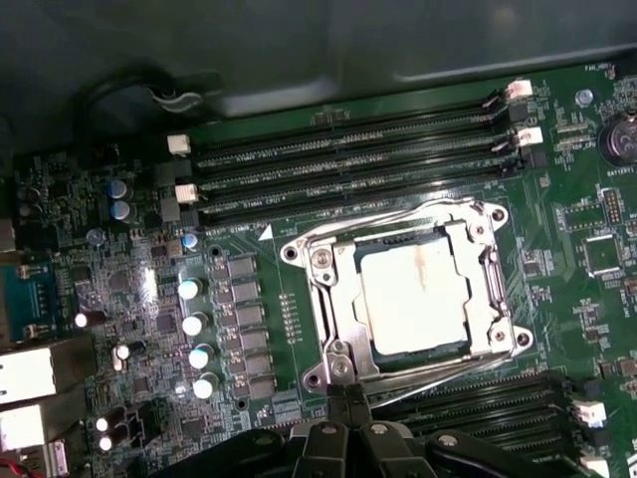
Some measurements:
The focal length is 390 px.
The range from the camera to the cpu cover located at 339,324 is 16.6 cm.
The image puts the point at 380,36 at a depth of 13.7 cm.
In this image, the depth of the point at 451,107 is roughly 17.6 cm.
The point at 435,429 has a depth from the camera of 16.6 cm.
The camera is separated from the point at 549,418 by 16.7 cm.
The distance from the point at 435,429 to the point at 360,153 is 12.3 cm.
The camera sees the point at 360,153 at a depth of 17.3 cm.
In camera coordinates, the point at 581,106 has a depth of 18.1 cm.
